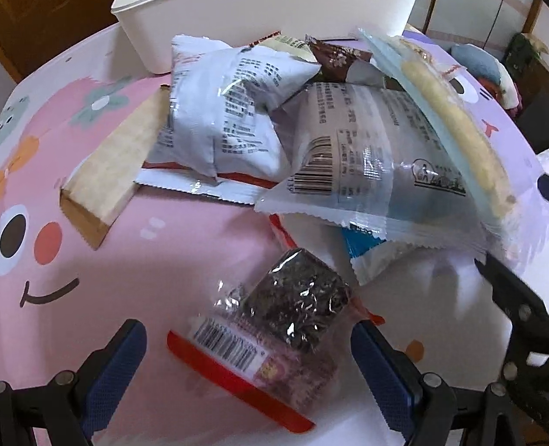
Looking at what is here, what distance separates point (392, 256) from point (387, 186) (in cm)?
4.2

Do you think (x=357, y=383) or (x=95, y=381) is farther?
(x=357, y=383)

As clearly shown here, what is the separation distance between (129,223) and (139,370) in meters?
0.090

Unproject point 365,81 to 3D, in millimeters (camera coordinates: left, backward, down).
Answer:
(-55, -136, -84)

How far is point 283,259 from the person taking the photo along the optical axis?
0.126 meters

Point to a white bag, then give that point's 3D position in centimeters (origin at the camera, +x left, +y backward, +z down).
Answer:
(230,98), at (1.9, -11.3, -5.8)

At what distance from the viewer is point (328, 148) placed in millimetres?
107

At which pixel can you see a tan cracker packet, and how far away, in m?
[112,167], 0.154 m

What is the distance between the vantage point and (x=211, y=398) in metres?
0.112

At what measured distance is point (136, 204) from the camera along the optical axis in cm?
15.7

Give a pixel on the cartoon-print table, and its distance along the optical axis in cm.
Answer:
(160, 268), 14.1 cm

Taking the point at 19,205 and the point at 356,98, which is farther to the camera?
the point at 19,205

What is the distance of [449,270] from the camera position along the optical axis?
0.460 ft

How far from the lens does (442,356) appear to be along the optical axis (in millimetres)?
119

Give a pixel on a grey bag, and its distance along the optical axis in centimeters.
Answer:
[369,146], 10.5 centimeters

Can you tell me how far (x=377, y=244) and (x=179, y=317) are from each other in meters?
0.110

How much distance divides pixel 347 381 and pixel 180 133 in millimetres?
147

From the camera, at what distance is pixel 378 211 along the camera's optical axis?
108mm

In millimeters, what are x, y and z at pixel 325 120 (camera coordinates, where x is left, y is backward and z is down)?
(-24, -118, -48)

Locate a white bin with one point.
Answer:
(269, 6)

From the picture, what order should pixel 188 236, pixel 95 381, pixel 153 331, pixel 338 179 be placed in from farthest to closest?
1. pixel 188 236
2. pixel 153 331
3. pixel 338 179
4. pixel 95 381

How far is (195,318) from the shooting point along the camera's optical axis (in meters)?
0.129
